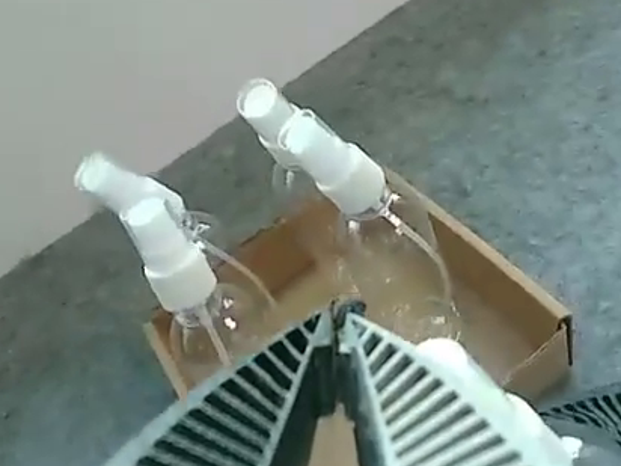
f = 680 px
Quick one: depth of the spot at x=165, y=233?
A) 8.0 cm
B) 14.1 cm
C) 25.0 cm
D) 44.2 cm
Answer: C) 25.0 cm
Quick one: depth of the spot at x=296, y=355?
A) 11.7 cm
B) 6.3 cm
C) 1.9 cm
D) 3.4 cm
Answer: A) 11.7 cm
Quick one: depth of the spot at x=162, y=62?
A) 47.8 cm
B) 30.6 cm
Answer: A) 47.8 cm
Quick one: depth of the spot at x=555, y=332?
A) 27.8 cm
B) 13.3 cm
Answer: A) 27.8 cm
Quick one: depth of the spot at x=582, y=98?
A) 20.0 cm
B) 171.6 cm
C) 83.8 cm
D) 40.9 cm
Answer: D) 40.9 cm
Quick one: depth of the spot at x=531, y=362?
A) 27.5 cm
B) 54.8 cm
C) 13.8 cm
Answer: A) 27.5 cm
